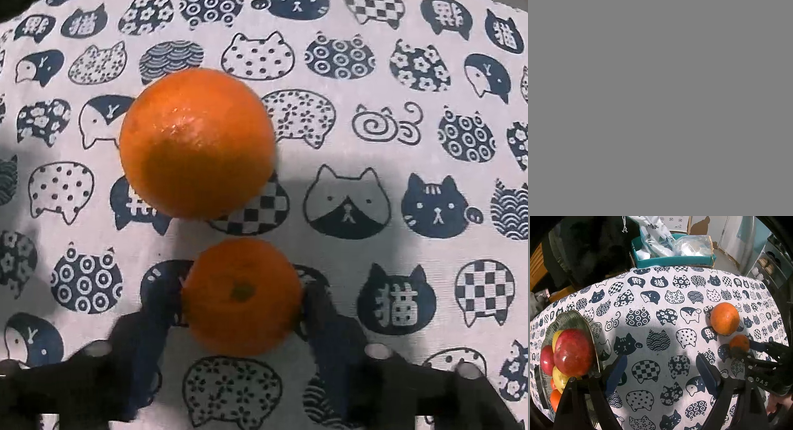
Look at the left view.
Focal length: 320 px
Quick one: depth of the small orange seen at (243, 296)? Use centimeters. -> 10.0
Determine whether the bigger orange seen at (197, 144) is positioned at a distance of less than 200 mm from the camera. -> yes
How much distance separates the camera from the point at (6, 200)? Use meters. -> 0.142
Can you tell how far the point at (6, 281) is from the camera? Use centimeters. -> 13.2
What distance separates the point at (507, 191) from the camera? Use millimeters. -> 145
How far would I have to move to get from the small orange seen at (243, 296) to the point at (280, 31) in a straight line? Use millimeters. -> 153
